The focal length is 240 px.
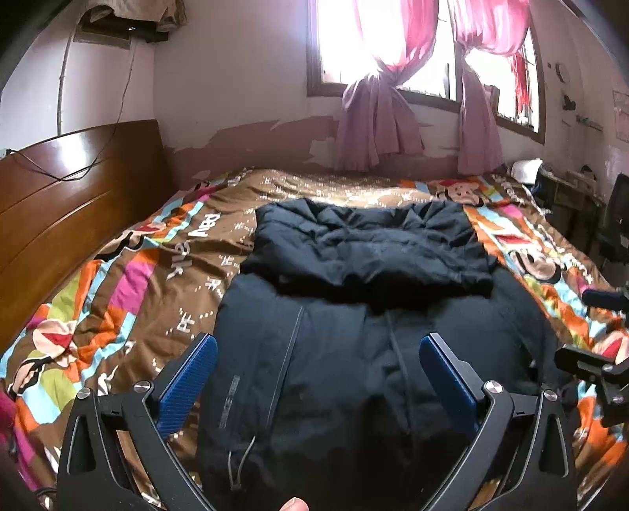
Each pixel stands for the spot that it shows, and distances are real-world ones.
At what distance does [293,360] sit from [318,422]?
2.62 inches

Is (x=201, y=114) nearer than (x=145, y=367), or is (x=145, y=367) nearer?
(x=145, y=367)

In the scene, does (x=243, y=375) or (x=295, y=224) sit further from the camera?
(x=295, y=224)

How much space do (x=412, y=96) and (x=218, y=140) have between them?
1.096 m

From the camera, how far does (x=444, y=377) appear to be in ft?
0.265

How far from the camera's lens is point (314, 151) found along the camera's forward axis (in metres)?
1.189

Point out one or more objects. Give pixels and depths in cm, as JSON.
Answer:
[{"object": "big dark-blue puffy jacket", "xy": [354, 354], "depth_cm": 24.1}]

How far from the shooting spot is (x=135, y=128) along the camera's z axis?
30.41 inches

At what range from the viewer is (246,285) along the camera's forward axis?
320 millimetres

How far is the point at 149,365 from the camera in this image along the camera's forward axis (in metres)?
0.237

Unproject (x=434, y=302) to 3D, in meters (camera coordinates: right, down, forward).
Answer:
(0.175, 0.057, 0.323)

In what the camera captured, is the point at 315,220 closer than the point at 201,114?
Yes

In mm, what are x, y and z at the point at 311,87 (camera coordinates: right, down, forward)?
(-25, -903, 997)

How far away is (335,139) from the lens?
1.149 metres

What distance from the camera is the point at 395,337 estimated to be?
0.281 metres

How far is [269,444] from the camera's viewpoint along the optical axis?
0.507 ft

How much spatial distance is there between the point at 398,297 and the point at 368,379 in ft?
0.529

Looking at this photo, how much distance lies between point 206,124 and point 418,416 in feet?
4.753
